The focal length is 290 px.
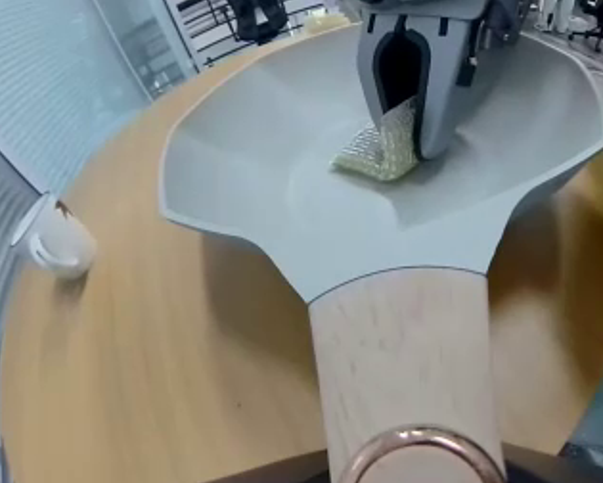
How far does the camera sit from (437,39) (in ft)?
0.516

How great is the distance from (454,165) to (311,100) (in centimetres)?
16.4

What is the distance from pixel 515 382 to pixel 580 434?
50 mm

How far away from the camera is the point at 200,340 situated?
22.0cm

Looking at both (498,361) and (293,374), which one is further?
(293,374)

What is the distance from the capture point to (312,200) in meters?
0.248

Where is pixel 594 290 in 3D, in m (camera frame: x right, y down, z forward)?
(0.179, 0.024, 0.117)

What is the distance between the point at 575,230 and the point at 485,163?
9.1cm

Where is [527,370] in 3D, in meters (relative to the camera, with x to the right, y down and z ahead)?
(0.119, 0.070, 0.113)

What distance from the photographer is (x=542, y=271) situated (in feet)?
0.462

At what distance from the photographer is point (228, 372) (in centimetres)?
19.2

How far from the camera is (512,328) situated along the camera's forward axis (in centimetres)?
13.0

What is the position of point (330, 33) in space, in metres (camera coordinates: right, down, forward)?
(0.013, -0.208, 0.274)

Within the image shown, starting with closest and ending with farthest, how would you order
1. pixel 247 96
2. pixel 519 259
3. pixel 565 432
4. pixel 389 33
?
pixel 565 432
pixel 519 259
pixel 389 33
pixel 247 96

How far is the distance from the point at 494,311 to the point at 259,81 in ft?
0.967

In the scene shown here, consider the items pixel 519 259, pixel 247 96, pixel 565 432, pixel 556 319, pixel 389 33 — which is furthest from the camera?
pixel 247 96

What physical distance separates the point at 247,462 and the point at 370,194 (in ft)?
0.675

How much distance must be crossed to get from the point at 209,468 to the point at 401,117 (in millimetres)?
265

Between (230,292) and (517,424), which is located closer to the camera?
(517,424)

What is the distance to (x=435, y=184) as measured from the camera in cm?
20.9

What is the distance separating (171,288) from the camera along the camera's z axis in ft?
0.884

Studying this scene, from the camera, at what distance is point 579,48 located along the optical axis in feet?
6.077

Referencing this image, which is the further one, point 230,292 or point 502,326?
point 230,292
